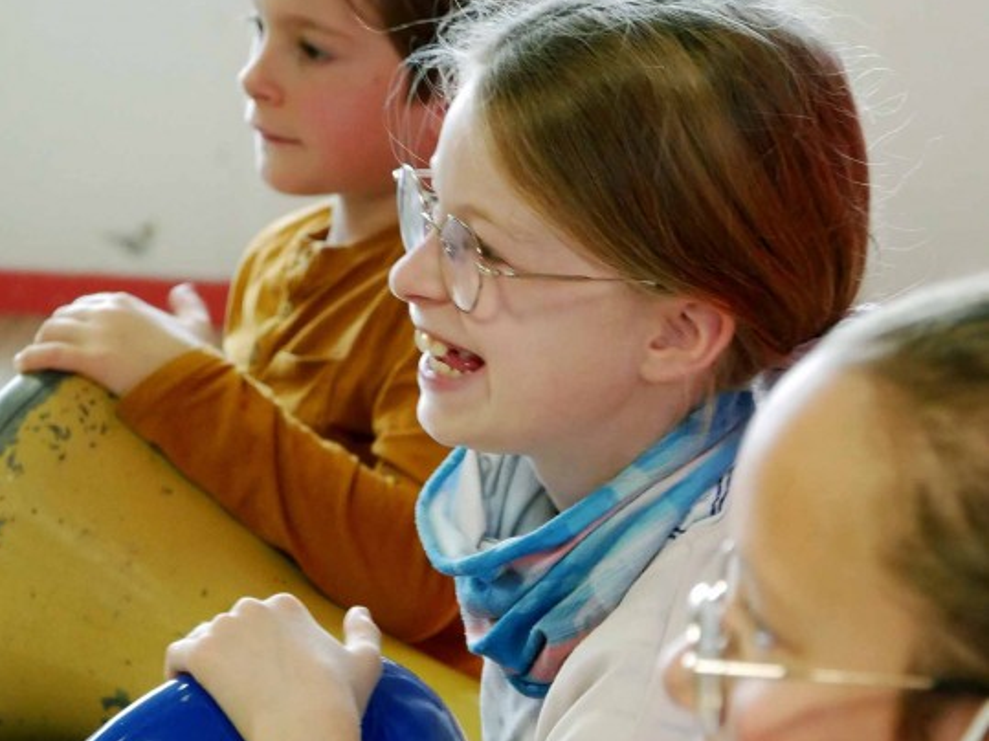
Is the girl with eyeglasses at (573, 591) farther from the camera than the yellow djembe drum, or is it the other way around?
the yellow djembe drum
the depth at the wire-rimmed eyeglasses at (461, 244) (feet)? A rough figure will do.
approximately 4 feet
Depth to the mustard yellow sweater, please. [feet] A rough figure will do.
approximately 6 feet
